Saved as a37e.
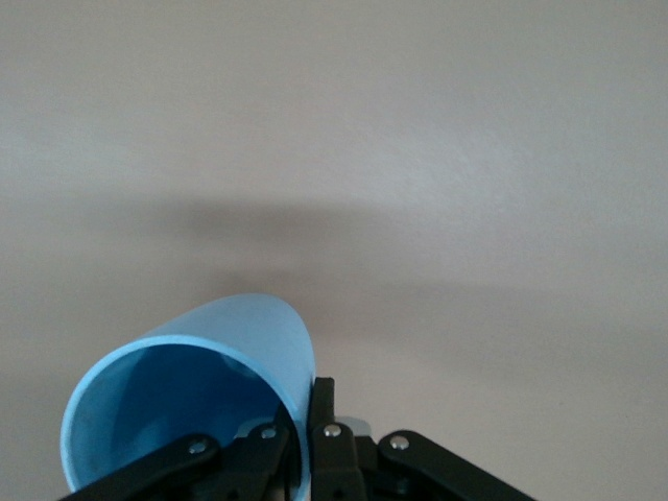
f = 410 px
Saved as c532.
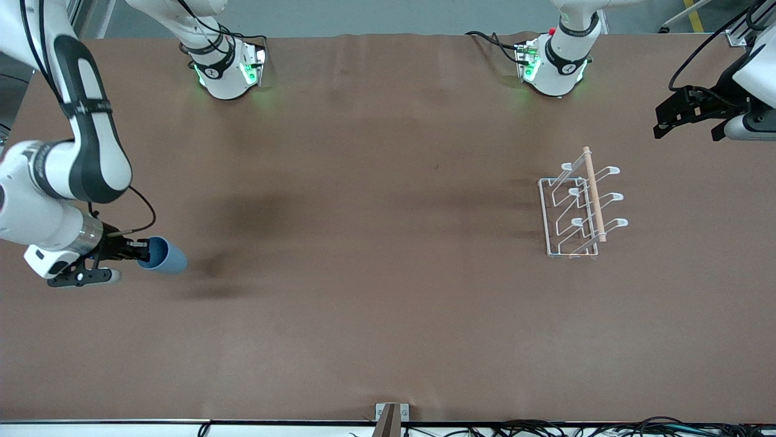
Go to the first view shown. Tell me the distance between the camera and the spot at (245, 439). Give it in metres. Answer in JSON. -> {"answer_m": 0.116}
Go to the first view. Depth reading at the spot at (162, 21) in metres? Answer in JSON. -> {"answer_m": 0.313}
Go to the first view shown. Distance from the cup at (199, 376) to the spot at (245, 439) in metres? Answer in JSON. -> {"answer_m": 0.093}
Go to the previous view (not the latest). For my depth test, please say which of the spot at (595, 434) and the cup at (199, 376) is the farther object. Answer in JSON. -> {"answer": "spot at (595, 434)"}
